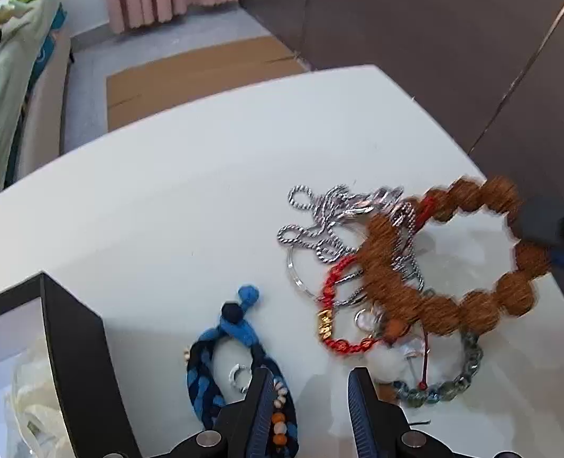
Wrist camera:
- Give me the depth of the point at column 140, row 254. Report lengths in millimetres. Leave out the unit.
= 171
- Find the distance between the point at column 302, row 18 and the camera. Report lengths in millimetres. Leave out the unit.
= 970
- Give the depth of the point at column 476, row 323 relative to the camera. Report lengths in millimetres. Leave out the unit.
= 114
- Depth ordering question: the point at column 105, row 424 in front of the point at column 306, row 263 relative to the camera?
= yes
